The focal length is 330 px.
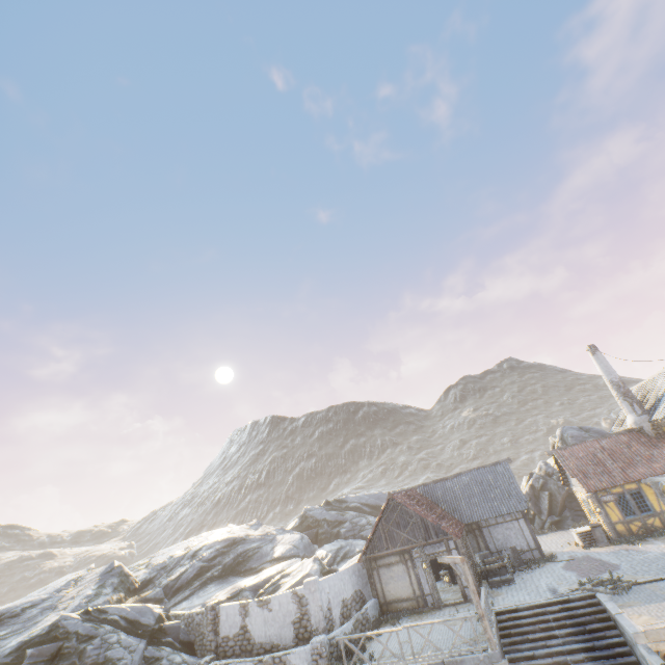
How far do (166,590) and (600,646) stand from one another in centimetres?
2645

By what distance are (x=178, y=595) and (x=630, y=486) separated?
31.5 meters

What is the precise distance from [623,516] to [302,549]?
77.5 feet

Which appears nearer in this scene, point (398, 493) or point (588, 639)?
point (588, 639)

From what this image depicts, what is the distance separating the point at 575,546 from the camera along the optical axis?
22172mm

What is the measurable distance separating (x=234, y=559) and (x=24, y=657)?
561 inches

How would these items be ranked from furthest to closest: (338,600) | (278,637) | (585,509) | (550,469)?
(550,469), (585,509), (338,600), (278,637)

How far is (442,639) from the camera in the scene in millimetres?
14336

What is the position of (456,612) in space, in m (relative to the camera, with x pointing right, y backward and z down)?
(6.27, -16.78, 14.13)

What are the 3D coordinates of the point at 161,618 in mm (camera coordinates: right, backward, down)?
(-9631, -18734, 16129)

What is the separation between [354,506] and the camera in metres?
39.2

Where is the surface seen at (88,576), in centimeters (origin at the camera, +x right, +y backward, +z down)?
(-1739, -2373, 1739)

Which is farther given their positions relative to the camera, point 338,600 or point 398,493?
point 398,493

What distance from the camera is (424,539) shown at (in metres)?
19.2

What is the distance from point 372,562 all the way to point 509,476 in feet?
38.0

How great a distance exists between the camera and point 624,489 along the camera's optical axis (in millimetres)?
21031

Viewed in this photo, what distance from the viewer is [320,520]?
3706cm

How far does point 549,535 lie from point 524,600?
558 inches

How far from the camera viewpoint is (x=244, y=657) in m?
16.4

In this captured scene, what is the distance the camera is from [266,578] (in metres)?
24.0

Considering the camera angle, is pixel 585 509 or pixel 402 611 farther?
pixel 585 509

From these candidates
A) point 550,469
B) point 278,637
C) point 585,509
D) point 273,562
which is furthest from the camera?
point 550,469

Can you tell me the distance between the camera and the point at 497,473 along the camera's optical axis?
24.5 meters
